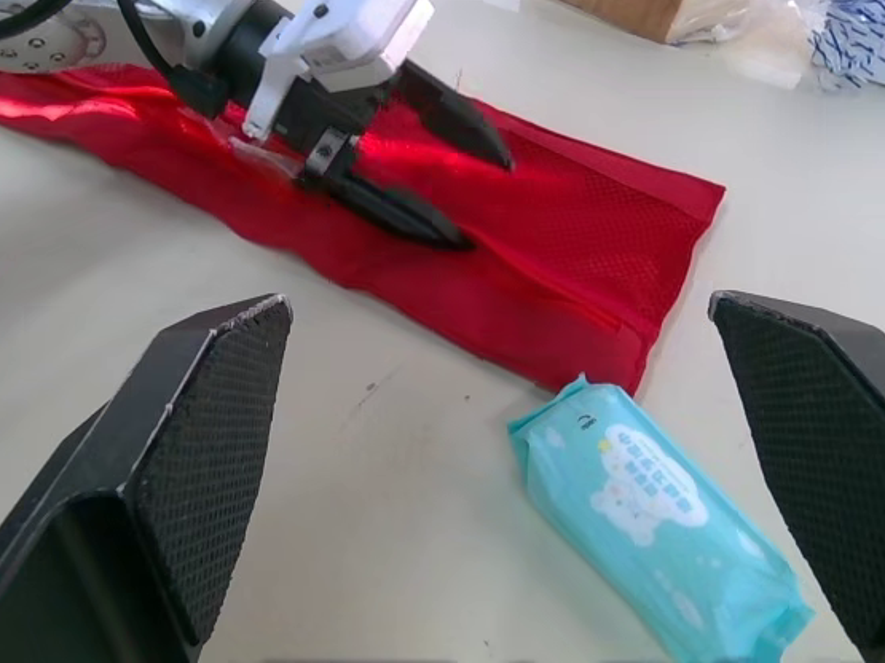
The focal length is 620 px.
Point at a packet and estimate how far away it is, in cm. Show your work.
Position in the image: (656, 521)
Endpoints: (605, 578), (710, 483)
Span in pixels = sqrt((710 - 605)**2 + (578 - 483)**2) = 142 px
Real span ~ 4.6 cm
Depth = focal length * real span / span in pixels = 620 * 4.6 / 142 = 20.1 cm
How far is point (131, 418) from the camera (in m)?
0.063
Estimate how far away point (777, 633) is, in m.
0.176
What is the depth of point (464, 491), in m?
0.213
